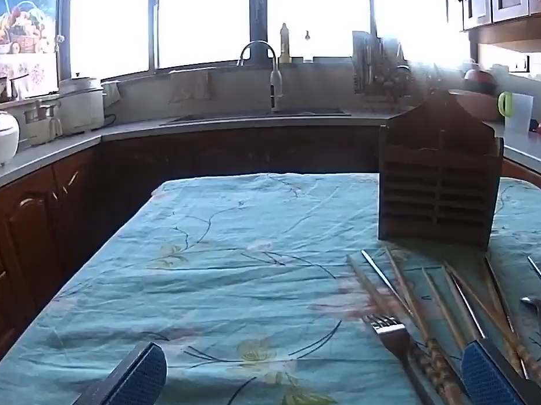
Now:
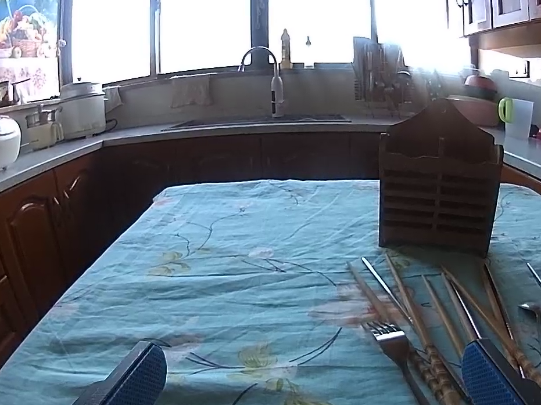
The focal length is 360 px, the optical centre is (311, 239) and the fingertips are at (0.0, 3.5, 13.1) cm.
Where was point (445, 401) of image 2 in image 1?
[446, 395]
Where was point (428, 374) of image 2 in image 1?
[429, 368]
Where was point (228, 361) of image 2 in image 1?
[227, 355]
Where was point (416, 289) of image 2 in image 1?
[416, 282]
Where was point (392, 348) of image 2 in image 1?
[392, 341]
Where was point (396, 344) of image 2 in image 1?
[397, 337]
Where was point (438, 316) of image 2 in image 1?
[439, 309]
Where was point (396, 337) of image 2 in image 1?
[396, 331]
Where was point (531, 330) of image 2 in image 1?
[532, 324]
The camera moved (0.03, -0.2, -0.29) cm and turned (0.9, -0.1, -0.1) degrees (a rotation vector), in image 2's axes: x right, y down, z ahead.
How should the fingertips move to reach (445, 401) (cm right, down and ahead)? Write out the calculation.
Same point in image 1: (446, 395)
Lens distortion: too large to triangulate
Depth by eye ≈ 20.2 cm
Right of the camera ≈ 8.6 cm
Down from the camera ≈ 10.4 cm
From the fingertips = (right, down, depth) − fingertips = (8.6, 10.4, 20.2) − (0.0, 3.5, 13.1) = (8.6, 6.9, 7.1) cm
Between the fingers? no
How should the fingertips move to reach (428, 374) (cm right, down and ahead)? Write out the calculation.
Same point in image 1: (429, 368)
Lens distortion: too large to triangulate
Depth by eye ≈ 22.6 cm
Right of the camera ≈ 8.1 cm
Down from the camera ≈ 9.3 cm
From the fingertips = (right, down, depth) − fingertips = (8.1, 9.3, 22.6) − (0.0, 3.5, 13.1) = (8.1, 5.8, 9.5) cm
Between the fingers? no
